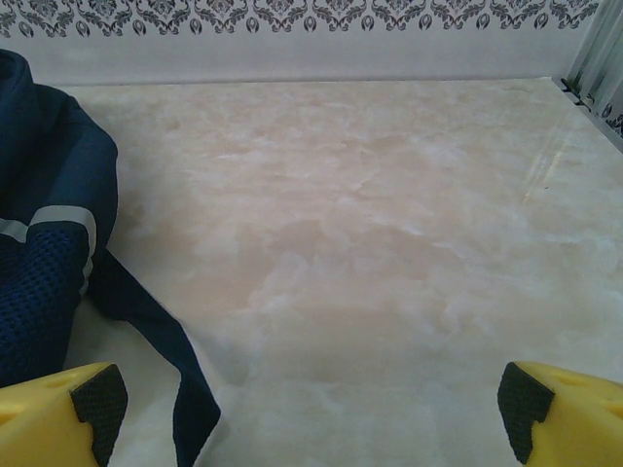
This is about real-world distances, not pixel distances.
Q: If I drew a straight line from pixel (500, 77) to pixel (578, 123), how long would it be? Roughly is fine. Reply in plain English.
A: roughly 13 cm
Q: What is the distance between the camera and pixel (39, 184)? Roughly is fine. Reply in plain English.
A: Depth: 19 cm.
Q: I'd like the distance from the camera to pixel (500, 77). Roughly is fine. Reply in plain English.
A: 43 cm or so.
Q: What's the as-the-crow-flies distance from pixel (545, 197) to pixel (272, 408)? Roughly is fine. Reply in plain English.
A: About 23 cm.
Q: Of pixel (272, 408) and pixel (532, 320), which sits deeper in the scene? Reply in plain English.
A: pixel (532, 320)
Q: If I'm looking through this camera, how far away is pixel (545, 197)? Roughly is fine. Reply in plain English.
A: Depth: 27 cm.
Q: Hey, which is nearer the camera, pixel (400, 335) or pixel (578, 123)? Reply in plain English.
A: Pixel (400, 335) is closer.
